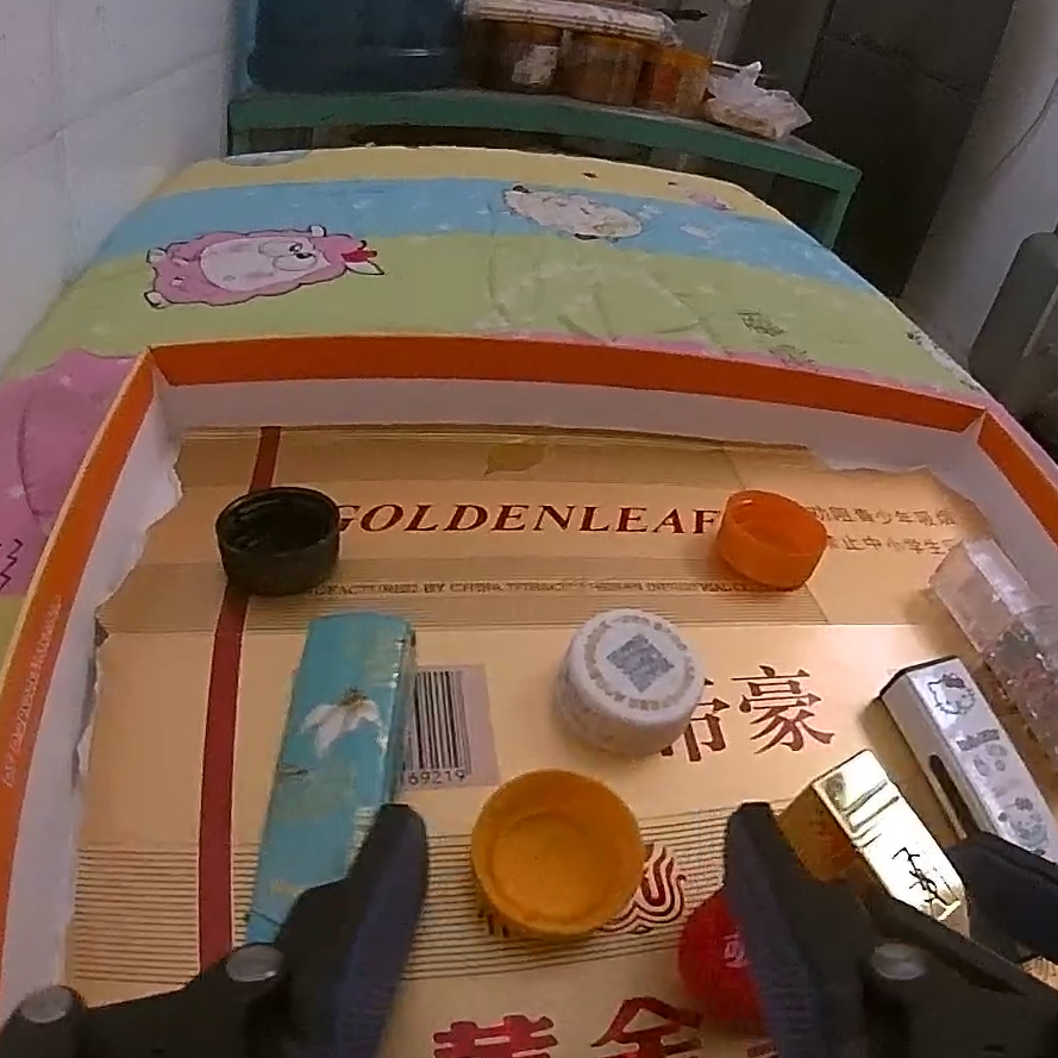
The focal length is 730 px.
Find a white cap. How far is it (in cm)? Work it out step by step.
Location: (632, 678)
Opposite edges: (605, 748), (655, 616)
Size in pixels = √((655 - 605)² + (748 - 616)²) = 141 px
Actual size ≈ 3.1 cm
Depth = focal length × actual size / size in pixels = 730 × 3.1 / 141 = 16.0 cm
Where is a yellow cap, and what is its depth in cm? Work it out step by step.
Location: (552, 844)
Opposite edges: (471, 852), (644, 852)
Size in pixels = 644 - 471 = 173 px
Actual size ≈ 3.1 cm
Depth = focal length × actual size / size in pixels = 730 × 3.1 / 173 = 13.1 cm
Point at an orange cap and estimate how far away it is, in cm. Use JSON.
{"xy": [770, 538], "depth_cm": 20.3}
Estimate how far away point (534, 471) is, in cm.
21.2
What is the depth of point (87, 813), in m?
0.116
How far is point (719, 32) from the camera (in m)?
1.417
